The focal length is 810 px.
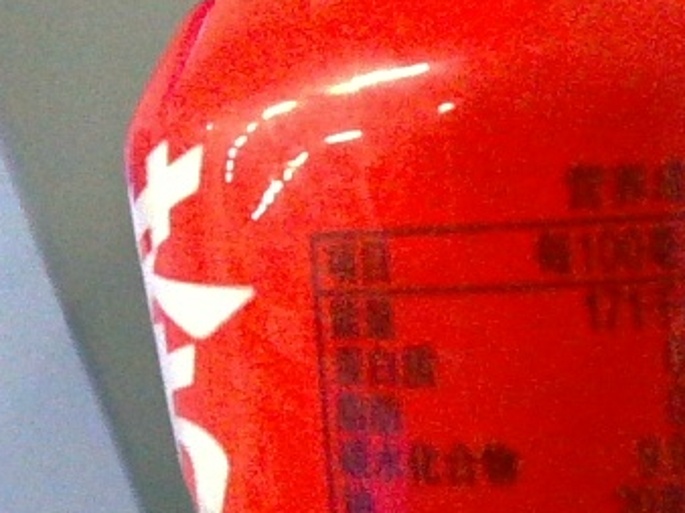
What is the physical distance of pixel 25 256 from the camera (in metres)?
0.23

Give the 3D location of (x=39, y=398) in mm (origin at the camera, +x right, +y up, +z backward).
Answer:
(-88, -41, -248)

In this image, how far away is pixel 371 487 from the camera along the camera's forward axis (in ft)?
0.19

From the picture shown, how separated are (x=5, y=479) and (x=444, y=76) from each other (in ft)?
0.80

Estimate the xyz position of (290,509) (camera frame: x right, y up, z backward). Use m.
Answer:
(-0.004, -0.019, -0.061)

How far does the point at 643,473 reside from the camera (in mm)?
55

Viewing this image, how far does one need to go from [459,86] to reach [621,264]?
0.66 inches

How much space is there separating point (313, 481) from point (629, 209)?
3.0cm

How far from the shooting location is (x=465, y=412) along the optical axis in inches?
2.21

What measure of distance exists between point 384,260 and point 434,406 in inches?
0.43

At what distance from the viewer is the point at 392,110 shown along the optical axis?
0.06 metres

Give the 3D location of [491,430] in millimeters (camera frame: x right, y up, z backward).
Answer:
(11, -12, -56)

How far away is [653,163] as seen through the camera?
0.05m

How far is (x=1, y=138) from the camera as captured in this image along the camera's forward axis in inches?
8.54

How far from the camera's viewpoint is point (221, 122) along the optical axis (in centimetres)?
6.3

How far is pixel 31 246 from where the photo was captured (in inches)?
9.02
